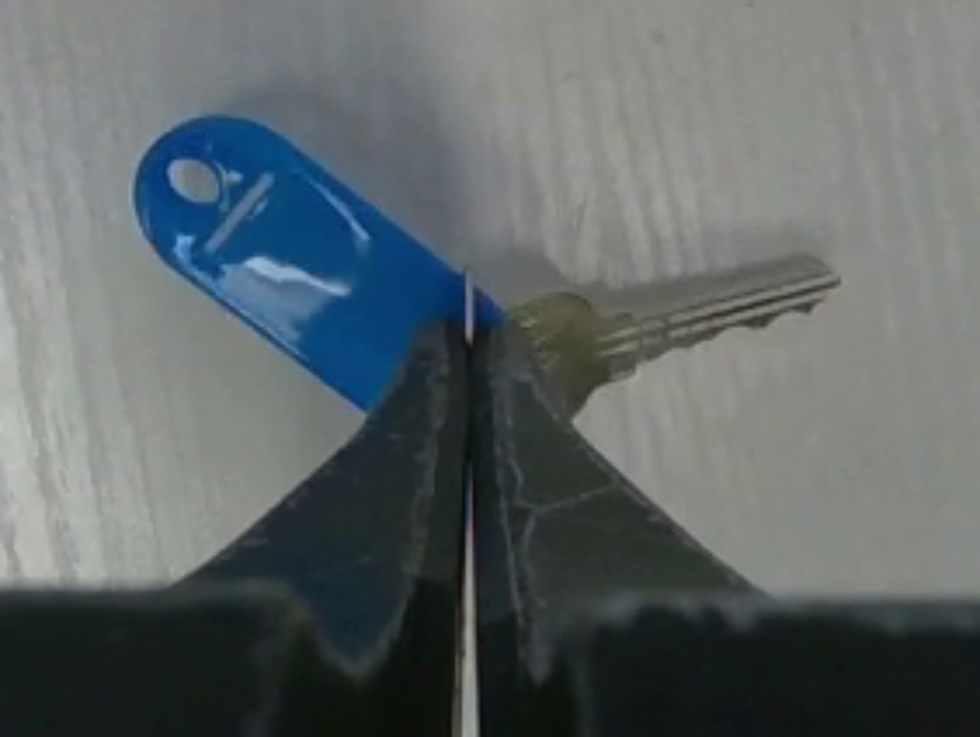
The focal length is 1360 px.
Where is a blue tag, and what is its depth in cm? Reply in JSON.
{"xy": [255, 224], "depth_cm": 15.3}
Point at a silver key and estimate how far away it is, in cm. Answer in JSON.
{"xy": [585, 342], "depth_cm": 16.6}
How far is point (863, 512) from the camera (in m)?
0.176
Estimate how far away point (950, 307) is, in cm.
17.4
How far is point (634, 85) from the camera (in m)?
0.166
